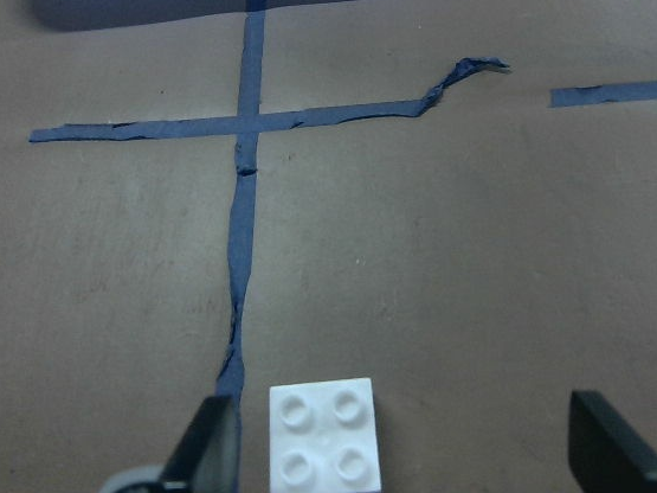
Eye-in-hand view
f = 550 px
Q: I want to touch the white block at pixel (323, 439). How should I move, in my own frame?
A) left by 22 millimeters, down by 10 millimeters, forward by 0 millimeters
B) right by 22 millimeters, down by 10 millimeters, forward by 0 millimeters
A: A)
